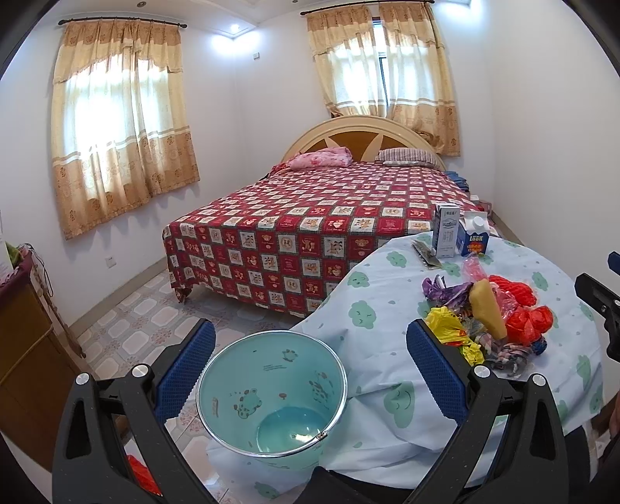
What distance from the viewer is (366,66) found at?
6.535 feet

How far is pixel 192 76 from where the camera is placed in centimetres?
189.0

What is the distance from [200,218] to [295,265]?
609mm

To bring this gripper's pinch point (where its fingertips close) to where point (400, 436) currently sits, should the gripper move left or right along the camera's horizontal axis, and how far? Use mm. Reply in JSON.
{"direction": "right", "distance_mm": 107}

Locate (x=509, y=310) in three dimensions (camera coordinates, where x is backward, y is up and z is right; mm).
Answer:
(-249, -79, 286)

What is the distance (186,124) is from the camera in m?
1.968

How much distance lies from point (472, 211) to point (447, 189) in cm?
84.3

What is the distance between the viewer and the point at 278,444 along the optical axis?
1.259 feet

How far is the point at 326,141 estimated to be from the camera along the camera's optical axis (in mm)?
2568

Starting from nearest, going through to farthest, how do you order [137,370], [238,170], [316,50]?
1. [137,370]
2. [316,50]
3. [238,170]

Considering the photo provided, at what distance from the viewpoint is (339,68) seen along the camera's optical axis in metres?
2.118

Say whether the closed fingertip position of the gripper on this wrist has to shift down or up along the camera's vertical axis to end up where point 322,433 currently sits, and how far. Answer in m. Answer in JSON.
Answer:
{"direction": "down", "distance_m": 0.174}

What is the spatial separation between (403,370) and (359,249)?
573mm

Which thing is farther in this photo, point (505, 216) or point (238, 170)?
point (238, 170)

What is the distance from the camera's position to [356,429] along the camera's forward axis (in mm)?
250

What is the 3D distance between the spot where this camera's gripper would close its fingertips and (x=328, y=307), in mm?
358

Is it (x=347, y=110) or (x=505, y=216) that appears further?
(x=347, y=110)

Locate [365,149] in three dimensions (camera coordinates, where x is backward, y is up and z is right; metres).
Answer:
(-2.451, 1.183, 0.611)

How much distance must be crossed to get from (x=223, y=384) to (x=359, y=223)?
2.148ft

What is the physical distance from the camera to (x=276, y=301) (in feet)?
3.654

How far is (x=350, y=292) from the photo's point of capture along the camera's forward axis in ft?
1.477

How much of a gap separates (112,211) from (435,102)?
322.8 centimetres

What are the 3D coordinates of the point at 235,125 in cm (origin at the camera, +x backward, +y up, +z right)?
(-269.3, 170.1, -98.4)

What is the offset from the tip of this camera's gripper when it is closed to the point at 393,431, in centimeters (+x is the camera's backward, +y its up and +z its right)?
(-8.7, -17.7, 10.1)

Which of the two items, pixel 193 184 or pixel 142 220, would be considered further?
pixel 193 184

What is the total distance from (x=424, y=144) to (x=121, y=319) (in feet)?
10.635

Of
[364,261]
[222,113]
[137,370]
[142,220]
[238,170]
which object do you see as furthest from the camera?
[238,170]
